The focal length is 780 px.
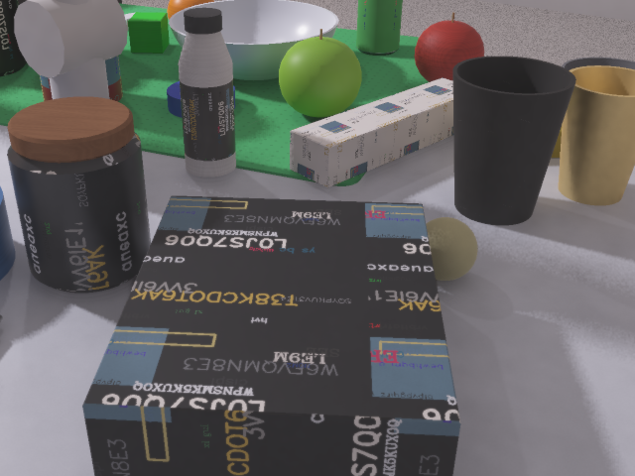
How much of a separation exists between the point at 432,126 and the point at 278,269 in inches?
13.16

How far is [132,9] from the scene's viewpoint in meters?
1.131

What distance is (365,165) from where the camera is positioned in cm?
67.0

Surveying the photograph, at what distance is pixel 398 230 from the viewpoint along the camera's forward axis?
1.540 feet

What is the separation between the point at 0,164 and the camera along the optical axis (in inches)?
26.83

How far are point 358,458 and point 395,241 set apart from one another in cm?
15.1

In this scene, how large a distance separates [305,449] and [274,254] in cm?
13.2

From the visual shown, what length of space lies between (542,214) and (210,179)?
272mm

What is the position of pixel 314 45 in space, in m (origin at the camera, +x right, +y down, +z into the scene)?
(-0.003, -0.183, 0.742)

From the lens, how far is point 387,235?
0.464 m

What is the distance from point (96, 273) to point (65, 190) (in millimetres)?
62

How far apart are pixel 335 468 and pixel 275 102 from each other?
1.736ft

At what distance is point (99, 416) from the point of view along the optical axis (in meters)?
0.337

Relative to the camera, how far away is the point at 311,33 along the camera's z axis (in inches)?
36.75

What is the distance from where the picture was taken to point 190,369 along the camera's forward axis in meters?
0.356

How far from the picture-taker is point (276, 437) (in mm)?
340

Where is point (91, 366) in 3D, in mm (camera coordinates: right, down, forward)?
(-131, 75, 450)

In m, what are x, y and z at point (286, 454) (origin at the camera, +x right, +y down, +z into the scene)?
(-0.014, 0.095, 0.344)
